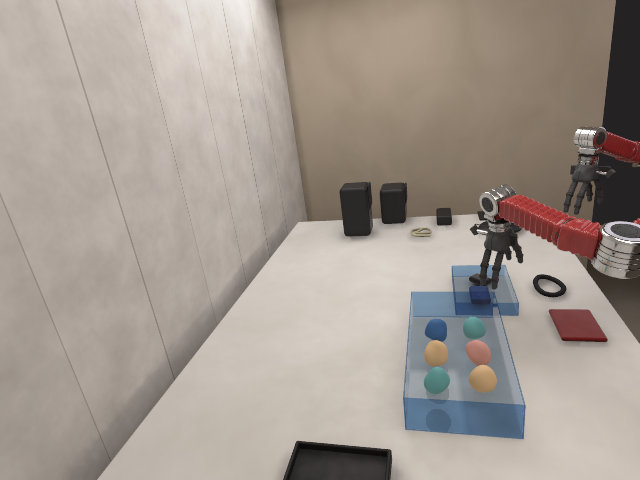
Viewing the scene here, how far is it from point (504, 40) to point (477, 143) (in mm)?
519

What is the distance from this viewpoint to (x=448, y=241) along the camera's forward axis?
1.863m

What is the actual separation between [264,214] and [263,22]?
0.968 m

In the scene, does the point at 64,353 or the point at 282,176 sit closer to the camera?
the point at 64,353

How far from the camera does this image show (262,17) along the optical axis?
2.150m

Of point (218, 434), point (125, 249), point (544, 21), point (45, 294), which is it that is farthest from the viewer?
point (544, 21)

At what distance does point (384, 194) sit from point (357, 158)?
55.4 centimetres

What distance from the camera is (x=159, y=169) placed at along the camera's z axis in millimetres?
1302

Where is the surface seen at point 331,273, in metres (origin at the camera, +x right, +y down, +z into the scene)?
(0.046, 0.133, 1.720)

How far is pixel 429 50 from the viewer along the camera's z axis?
2.257 meters

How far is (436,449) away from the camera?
89.3 cm

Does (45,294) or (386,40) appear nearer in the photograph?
(45,294)

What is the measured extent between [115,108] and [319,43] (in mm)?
1534

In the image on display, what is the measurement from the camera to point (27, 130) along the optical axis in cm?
88.1

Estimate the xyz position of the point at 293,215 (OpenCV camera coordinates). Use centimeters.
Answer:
(-15.5, -14.3, 252.3)

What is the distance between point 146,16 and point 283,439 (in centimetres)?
121.9

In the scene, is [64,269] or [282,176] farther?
[282,176]

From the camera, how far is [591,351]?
1.107 meters

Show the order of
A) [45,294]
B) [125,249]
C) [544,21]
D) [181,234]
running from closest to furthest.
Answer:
1. [45,294]
2. [125,249]
3. [181,234]
4. [544,21]

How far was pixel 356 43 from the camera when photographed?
2324mm

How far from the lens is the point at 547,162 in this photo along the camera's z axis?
7.665ft

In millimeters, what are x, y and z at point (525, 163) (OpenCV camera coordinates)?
(1125, -419, 2363)

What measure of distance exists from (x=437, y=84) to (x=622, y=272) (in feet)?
5.471
